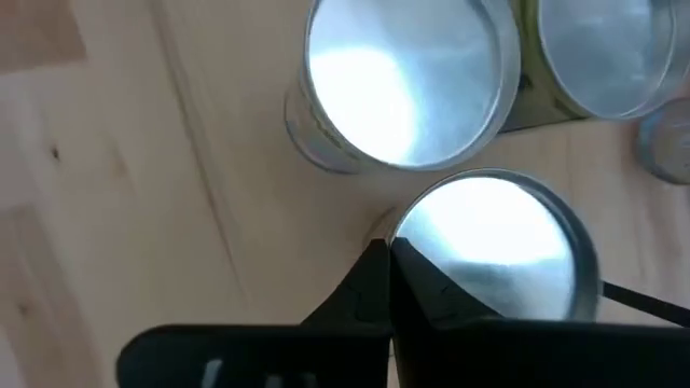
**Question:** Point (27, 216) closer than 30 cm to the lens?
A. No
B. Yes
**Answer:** B

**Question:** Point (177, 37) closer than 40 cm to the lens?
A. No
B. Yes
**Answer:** B

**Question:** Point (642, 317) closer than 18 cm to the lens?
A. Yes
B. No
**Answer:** B

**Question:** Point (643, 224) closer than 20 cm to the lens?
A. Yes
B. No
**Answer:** B

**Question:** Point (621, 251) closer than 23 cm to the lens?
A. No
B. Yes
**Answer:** A

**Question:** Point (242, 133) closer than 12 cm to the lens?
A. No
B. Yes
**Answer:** A

